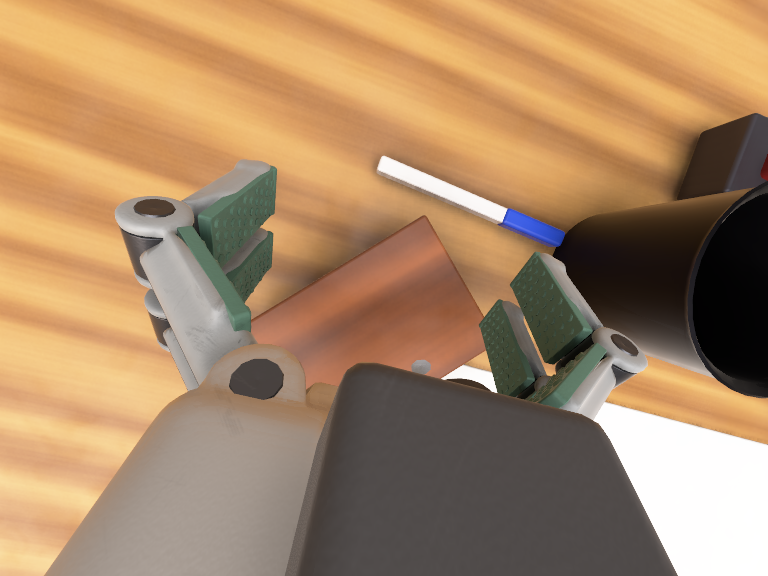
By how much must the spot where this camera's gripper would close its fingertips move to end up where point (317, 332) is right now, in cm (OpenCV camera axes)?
(-4.3, 3.9, 3.1)

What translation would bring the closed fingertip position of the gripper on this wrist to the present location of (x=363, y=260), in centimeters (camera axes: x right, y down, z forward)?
(-1.7, -0.2, 3.0)

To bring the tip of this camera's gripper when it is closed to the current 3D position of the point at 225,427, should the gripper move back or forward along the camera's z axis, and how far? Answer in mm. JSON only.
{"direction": "back", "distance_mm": 95}

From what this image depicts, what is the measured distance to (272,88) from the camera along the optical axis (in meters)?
0.195

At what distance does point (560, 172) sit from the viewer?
22.1cm

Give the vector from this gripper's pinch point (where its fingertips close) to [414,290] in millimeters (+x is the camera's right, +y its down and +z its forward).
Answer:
(13, 15, 33)

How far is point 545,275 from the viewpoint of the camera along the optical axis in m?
0.116

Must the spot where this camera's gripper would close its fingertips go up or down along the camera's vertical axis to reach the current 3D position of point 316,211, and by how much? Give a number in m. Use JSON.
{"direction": "up", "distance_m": 0.041}

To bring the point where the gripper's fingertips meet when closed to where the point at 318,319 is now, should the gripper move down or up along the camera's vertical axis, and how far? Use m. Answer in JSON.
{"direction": "down", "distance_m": 0.032}

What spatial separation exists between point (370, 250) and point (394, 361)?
67mm

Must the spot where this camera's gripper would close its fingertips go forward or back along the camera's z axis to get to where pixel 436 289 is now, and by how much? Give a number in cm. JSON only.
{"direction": "forward", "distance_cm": 3.4}

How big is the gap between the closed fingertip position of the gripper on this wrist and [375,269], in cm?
3.2

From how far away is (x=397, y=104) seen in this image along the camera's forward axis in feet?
0.668

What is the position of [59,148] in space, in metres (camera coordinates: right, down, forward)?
(-0.209, -0.090, 0.186)

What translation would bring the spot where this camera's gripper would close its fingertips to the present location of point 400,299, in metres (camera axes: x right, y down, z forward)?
(0.005, 0.020, 0.033)

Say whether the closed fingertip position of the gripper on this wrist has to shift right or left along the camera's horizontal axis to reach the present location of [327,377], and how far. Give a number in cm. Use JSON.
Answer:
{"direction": "left", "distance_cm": 3.8}

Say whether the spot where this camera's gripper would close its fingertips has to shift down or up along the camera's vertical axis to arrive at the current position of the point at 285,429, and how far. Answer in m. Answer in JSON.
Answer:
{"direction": "down", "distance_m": 0.035}

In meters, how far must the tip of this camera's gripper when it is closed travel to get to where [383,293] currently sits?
0.037

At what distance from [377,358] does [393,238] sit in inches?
2.78

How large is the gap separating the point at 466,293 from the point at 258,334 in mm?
123
